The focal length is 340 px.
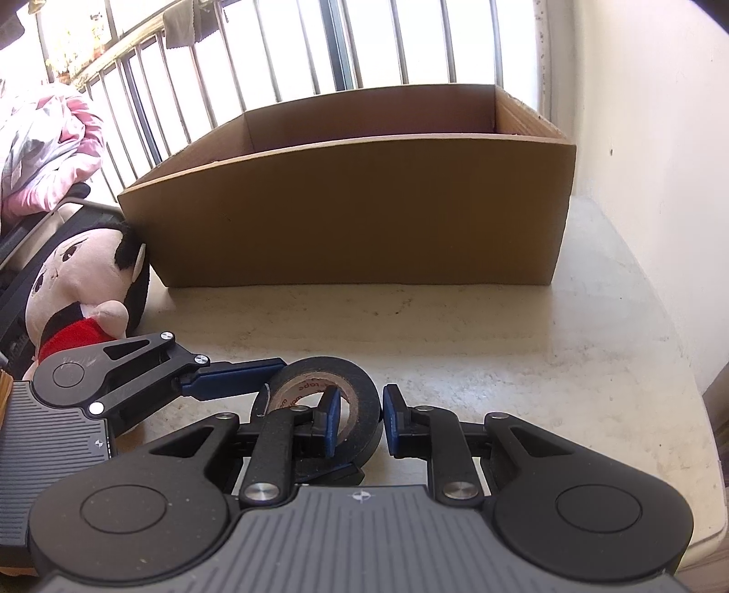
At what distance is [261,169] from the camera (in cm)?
20.7

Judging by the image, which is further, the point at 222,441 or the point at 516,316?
the point at 516,316

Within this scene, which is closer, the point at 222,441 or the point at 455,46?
the point at 222,441

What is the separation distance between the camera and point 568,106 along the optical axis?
623 millimetres

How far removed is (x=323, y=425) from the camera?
0.093m

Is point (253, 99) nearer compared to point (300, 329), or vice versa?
point (300, 329)

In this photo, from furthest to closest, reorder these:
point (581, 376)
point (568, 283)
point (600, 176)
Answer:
point (600, 176) > point (568, 283) > point (581, 376)

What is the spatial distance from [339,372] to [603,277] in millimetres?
242

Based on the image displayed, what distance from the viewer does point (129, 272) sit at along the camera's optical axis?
227 mm

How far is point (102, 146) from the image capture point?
0.442m

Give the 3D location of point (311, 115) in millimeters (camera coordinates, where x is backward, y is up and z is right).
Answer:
(-441, 296, -72)

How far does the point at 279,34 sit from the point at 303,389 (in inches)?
39.31

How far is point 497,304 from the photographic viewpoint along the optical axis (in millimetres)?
231

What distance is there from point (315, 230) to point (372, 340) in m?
0.090

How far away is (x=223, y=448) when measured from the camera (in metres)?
0.073

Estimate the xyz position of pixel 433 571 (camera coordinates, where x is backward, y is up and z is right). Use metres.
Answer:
(-0.036, -0.037, 0.011)

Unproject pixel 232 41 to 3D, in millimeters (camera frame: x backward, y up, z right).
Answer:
(-693, 798, -376)

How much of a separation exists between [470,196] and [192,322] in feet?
0.811

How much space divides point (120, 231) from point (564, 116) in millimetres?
980

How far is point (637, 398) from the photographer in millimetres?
157

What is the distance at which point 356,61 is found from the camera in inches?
28.44

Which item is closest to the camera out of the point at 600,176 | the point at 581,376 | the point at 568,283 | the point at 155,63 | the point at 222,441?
the point at 222,441

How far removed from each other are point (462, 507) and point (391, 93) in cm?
49.3
